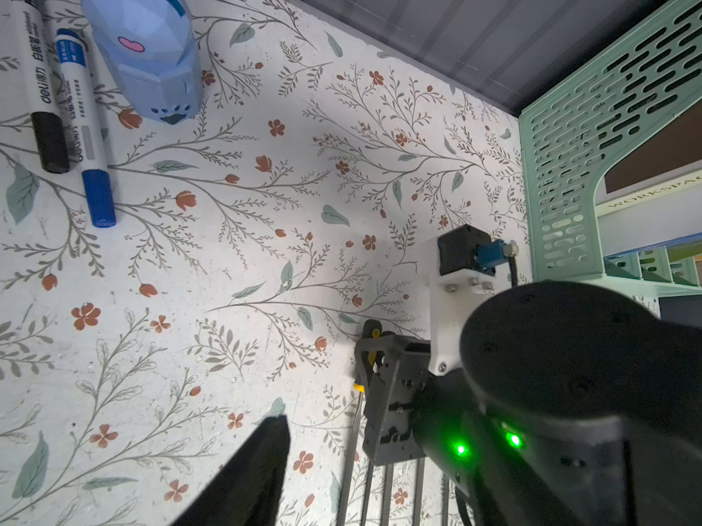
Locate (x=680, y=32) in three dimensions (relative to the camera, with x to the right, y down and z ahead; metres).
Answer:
(0.323, -0.211, 0.265)

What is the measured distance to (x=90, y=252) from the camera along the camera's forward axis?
8.99 inches

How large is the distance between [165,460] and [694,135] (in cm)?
51.5

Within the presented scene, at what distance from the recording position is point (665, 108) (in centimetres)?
27.1

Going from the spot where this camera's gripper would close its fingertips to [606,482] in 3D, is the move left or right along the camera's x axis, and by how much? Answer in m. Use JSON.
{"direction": "right", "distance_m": 0.065}

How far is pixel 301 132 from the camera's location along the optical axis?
0.997 ft

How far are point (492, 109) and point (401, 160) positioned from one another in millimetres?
194

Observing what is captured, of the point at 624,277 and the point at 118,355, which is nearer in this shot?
the point at 118,355

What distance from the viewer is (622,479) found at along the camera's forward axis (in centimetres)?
7.7

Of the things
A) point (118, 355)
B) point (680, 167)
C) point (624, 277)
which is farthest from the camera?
point (624, 277)

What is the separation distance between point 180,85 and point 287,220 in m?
0.123

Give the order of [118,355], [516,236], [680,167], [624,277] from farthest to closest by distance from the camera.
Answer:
[516,236]
[624,277]
[680,167]
[118,355]

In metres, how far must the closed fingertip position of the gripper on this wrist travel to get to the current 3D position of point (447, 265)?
0.133

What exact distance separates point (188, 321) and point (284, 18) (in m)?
0.302

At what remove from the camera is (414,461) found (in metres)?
0.288

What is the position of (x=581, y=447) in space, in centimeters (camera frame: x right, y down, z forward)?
(6.7, 5.1, 8.1)

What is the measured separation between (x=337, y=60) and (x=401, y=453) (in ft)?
1.198

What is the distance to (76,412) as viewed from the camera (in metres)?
0.211

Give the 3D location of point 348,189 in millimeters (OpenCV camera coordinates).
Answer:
(-2, -72, 312)

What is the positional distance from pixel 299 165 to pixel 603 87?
36.5 cm

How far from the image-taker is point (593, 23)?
1.078 ft

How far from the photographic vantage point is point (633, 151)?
295 mm

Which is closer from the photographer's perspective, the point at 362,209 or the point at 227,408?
the point at 227,408

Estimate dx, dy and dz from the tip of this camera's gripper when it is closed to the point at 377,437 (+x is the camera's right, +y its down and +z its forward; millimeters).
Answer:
(11, 55, 95)

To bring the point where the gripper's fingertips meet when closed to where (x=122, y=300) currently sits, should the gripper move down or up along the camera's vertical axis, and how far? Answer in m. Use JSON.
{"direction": "up", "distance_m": 0.024}

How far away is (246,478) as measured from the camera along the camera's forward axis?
7.0 cm

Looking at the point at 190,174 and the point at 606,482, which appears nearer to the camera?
the point at 606,482
